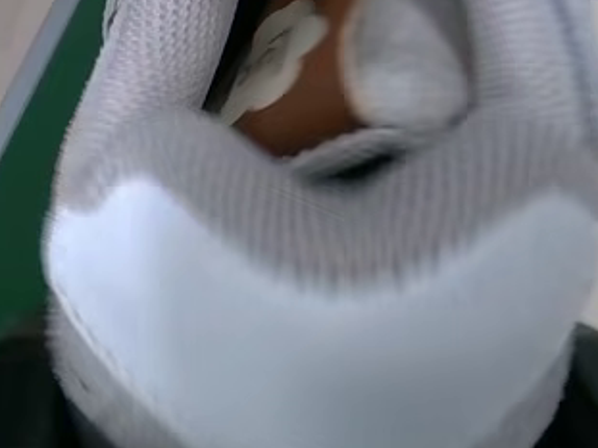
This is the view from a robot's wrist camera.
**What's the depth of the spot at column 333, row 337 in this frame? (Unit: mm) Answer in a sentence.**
The spot at column 333, row 337 lies at roughly 56 mm from the camera.

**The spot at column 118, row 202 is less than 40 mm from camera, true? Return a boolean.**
false

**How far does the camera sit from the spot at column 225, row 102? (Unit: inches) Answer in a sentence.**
From the viewpoint of this photo, the spot at column 225, row 102 is 3.0 in away.

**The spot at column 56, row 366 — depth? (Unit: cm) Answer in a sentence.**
Seen from the camera, the spot at column 56, row 366 lies at a depth of 6.9 cm.

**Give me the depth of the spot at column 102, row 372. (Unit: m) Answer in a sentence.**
From the lens, the spot at column 102, row 372 is about 0.062 m away.

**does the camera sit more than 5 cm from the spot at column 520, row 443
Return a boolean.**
true

